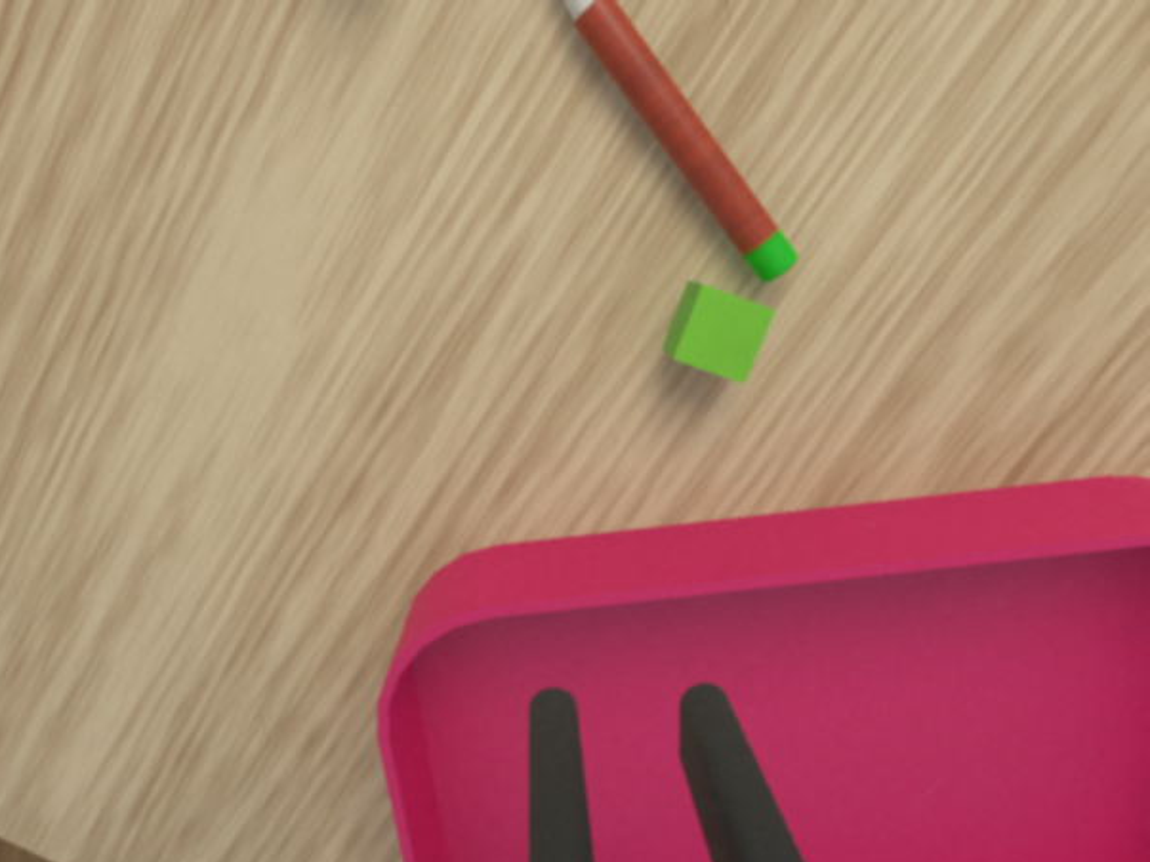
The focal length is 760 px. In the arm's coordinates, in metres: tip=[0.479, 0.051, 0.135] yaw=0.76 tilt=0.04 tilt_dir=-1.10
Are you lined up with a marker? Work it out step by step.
Marker: pixel (683, 136)
Where the gripper would land: (571, 424)
Error right in the picture: about 0.030 m
Error up in the picture: about 0.081 m
Picture right, in the arm's axes = (cos(yaw), sin(yaw)) = (cos(0.76), sin(0.76)) = (0.725, 0.689)
Picture up, in the arm's axes = (-sin(yaw), cos(yaw)) = (-0.689, 0.725)
Move = error right * picture right + error up * picture up = 0.030 * (0.725, 0.689) + 0.081 * (-0.689, 0.725) = (-0.034, 0.079) m
Goal = tip + move = (0.479, 0.051) + (-0.034, 0.079) = (0.445, 0.130) m
Length of the move = sqrt((-0.034)^2 + 0.079^2) = 0.086 m
Lined up (within 0.02 m)? 0.086 >= 0.02, so no
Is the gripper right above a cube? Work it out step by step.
Cube: pixel (718, 330)
Where the gripper would land: (571, 424)
Error right in the picture: about 0.040 m
Error up in the picture: about 0.030 m
Picture right, in the arm's axes = (cos(yaw), sin(yaw)) = (cos(0.76), sin(0.76)) = (0.725, 0.689)
Picture up, in the arm's axes = (-sin(yaw), cos(yaw)) = (-0.689, 0.725)
Move = error right * picture right + error up * picture up = 0.040 * (0.725, 0.689) + 0.030 * (-0.689, 0.725) = (0.008, 0.049) m
Goal = tip + move = (0.479, 0.051) + (0.008, 0.049) = (0.487, 0.100) m
Length of the move = sqrt(0.008^2 + 0.049^2) = 0.050 m
Lined up (within 0.02 m)? 0.050 >= 0.02, so no
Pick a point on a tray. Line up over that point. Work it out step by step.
Tray: pixel (836, 693)
Where the gripper would land: (571, 424)
Error right in the picture: about 0.088 m
Error up in the picture: about -0.096 m
Picture right, in the arm's axes = (cos(yaw), sin(yaw)) = (cos(0.76), sin(0.76)) = (0.725, 0.689)
Picture up, in the arm's axes = (-sin(yaw), cos(yaw)) = (-0.689, 0.725)
Move = error right * picture right + error up * picture up = 0.088 * (0.725, 0.689) + (-0.096) * (-0.689, 0.725) = (0.130, -0.009) m
Goal = tip + move = (0.479, 0.051) + (0.130, -0.009) = (0.609, 0.042) m
Length of the move = sqrt(0.130^2 + (-0.009)^2) = 0.130 m
Already lined up (within 0.02 m)? 0.130 >= 0.02, so no
